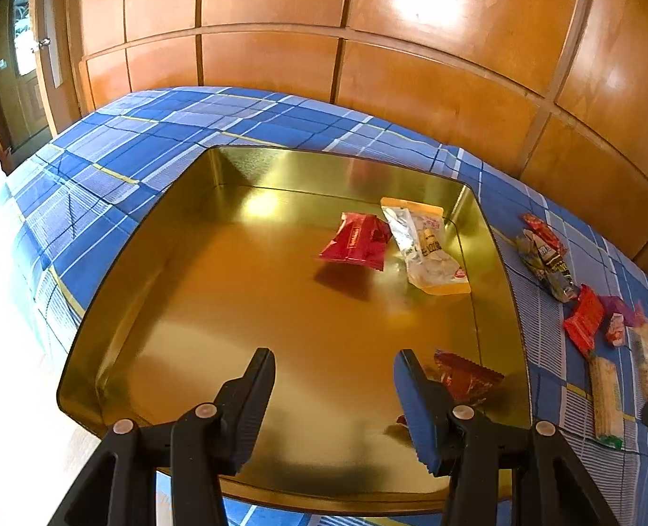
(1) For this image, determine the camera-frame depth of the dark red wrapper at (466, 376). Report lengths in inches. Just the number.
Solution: 6.1
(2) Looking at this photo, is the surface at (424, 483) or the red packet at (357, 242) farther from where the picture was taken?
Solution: red packet at (357, 242)
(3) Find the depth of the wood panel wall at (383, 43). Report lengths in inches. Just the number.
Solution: 15.7
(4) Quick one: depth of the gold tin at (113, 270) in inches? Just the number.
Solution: 6.4
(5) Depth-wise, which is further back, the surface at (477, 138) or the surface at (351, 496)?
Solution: surface at (477, 138)
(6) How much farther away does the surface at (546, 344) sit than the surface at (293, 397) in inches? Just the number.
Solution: 1.4
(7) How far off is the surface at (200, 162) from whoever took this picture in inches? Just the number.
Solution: 10.1
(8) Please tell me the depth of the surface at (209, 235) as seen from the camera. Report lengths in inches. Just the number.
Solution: 10.0
